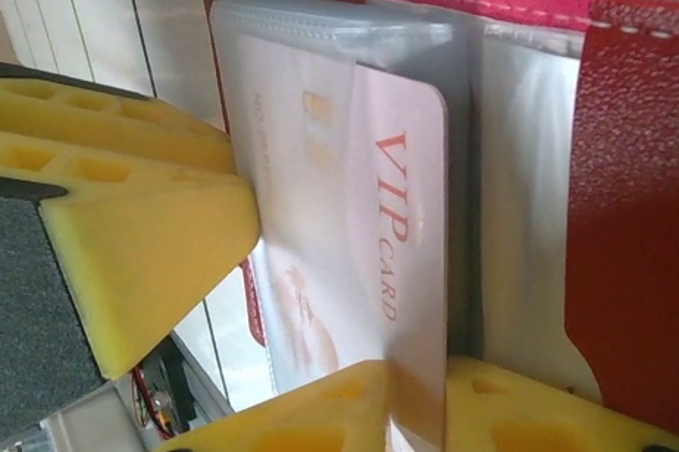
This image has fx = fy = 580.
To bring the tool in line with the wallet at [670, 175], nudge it right.
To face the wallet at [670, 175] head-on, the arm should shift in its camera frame up.
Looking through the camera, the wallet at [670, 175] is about 2 inches away.
